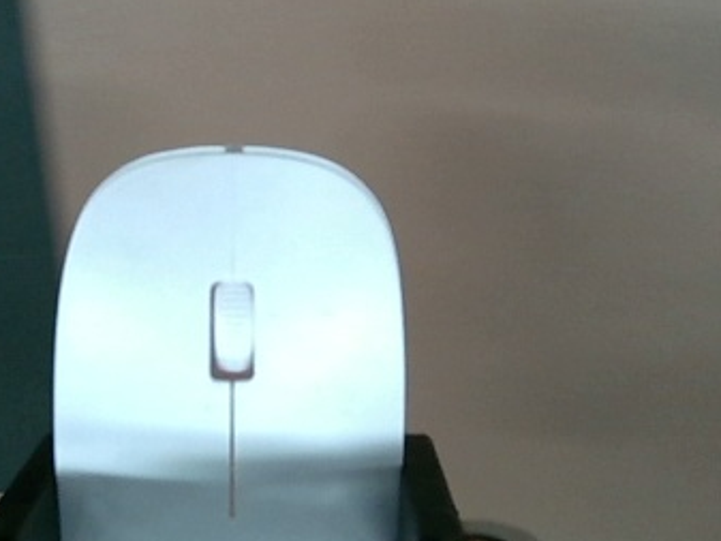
Depth reading at point (354, 343)? Report lengths in centimeters. I'd estimate 14 centimeters.
How much distance lies between point (90, 176) and point (123, 219), point to point? Report lengths in centimeters. Just about 17 centimeters.
depth from camera for point (90, 176)
Report lengths in centimeters. Somewhere near 29 centimeters.
Distance from camera to point (677, 415): does it exceed 19 centimeters? Yes.
